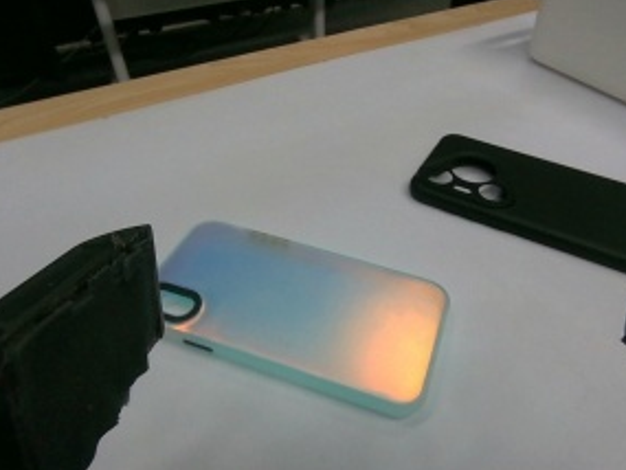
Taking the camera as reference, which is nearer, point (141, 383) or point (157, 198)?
point (141, 383)

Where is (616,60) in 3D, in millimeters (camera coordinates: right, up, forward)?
(253, 146, 376)

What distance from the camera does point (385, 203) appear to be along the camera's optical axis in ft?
0.98

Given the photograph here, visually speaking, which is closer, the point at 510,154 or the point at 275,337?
the point at 275,337

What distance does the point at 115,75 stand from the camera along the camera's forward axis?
1635 mm

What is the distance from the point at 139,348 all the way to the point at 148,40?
221.3cm

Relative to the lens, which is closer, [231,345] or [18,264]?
[231,345]

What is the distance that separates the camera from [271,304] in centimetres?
23.8

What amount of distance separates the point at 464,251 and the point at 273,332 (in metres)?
0.12

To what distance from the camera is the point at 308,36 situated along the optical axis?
202.6cm

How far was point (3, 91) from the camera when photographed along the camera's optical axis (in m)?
1.71

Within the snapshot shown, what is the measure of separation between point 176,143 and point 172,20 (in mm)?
1941

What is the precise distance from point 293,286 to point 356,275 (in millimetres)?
33

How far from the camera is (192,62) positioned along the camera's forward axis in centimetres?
189.8

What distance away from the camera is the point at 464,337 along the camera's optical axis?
0.23 m

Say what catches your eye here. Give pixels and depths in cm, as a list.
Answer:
- iridescent case [310, 319]: 23.2 cm

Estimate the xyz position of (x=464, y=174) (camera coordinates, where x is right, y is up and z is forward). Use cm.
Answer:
(10.0, 4.0, 30.8)

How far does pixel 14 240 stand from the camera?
0.28 metres
